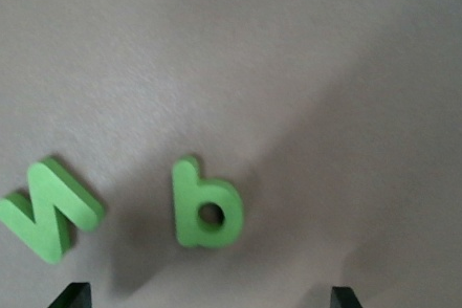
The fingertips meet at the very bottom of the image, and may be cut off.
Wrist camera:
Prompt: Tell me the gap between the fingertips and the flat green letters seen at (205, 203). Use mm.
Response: 44 millimeters from the fingertips.

